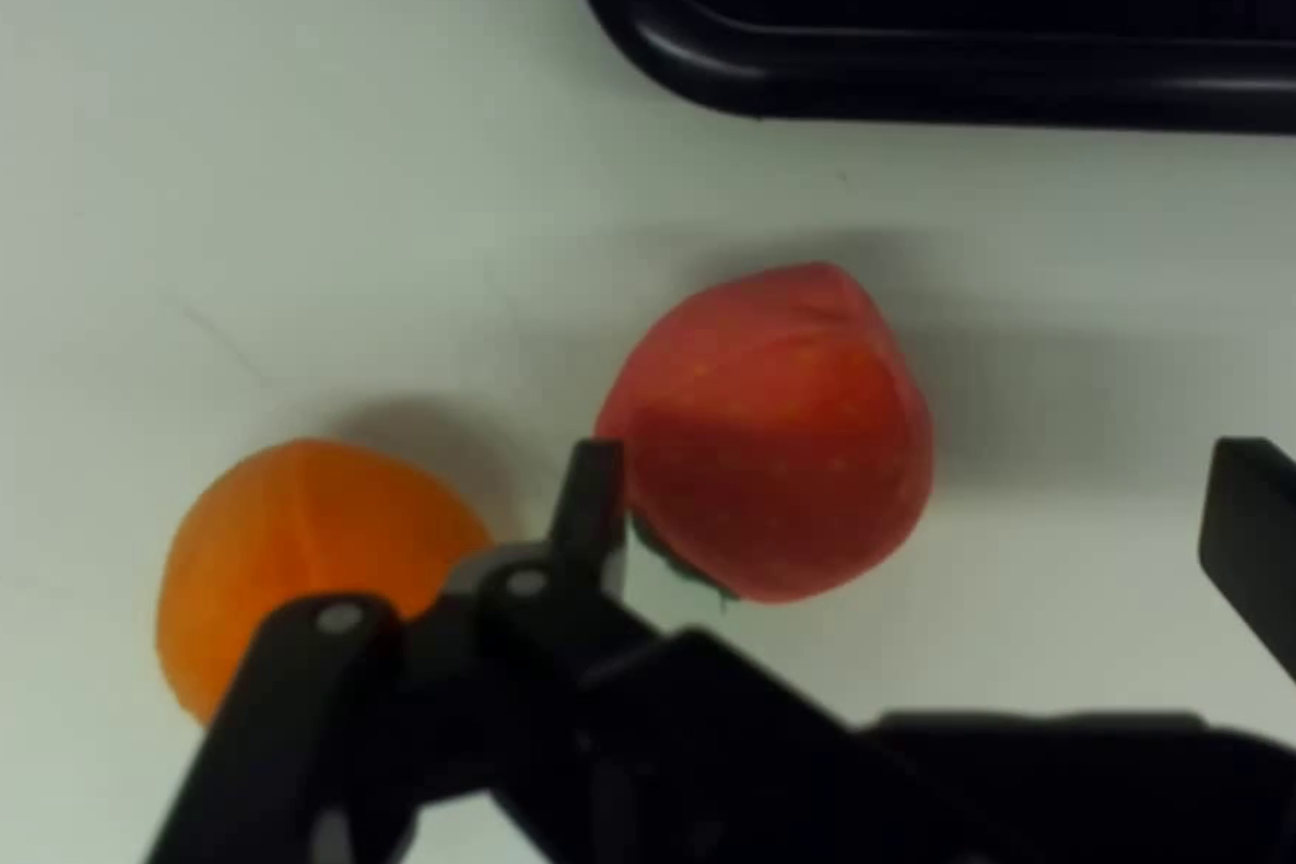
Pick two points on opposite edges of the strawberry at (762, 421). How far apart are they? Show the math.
Physical size ≈ 5.1 cm
Edge pixels: (702, 291), (839, 586)
Size in pixels = √((839 - 702)² + (586 - 291)²) = 325 px
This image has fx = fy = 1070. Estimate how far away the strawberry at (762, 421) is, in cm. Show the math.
Depth = focal length × physical size / size in pixels = 1070 × 5.1 / 325 = 16.8 cm
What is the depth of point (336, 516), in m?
0.177
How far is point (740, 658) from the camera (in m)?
0.096
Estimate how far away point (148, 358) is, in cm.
21.6
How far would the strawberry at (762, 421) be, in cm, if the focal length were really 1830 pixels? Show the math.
Depth = focal length × physical size / size in pixels = 1830 × 5.1 / 325 = 28.7 cm
